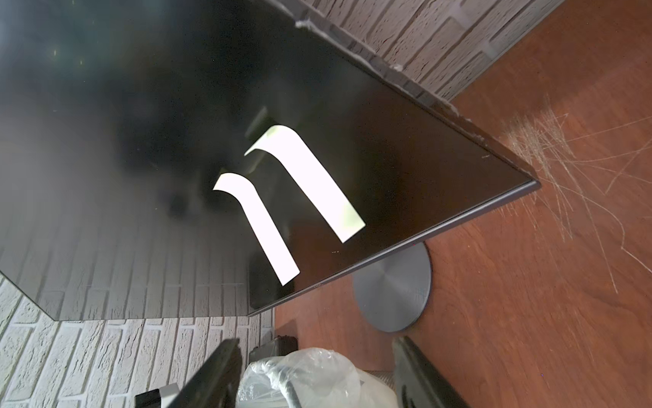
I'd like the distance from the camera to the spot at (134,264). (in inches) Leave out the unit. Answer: 10.0
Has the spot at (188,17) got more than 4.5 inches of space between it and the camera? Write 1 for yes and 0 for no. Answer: 0
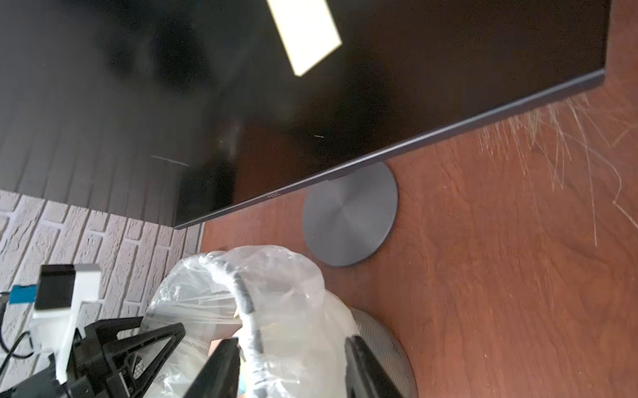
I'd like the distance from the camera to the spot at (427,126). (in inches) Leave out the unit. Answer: 9.3
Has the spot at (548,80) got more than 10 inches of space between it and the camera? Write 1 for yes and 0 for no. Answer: 0
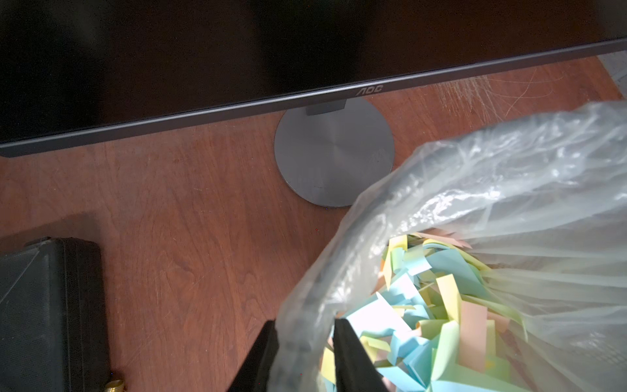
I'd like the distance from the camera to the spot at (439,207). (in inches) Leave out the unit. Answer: 4.3
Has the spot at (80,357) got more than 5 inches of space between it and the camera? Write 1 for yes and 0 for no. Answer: 1
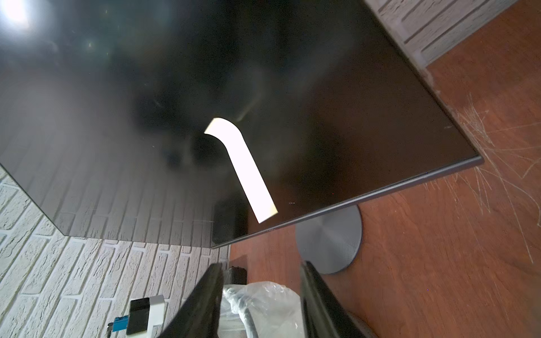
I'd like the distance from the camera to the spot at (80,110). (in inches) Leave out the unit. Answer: 4.8
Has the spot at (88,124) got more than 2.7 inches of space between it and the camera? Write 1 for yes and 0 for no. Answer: 1
